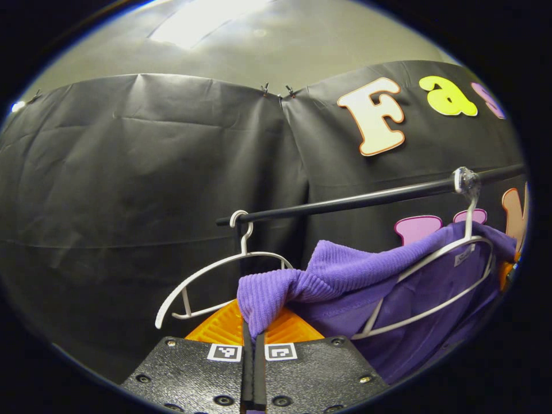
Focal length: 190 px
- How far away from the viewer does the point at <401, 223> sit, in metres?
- 0.469 m
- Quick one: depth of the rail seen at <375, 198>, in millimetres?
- 193 mm
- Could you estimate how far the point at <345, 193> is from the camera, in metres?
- 0.609 m
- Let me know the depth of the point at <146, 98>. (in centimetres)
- 36.7 cm
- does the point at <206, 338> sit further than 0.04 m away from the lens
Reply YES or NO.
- YES
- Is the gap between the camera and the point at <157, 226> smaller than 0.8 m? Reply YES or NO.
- YES
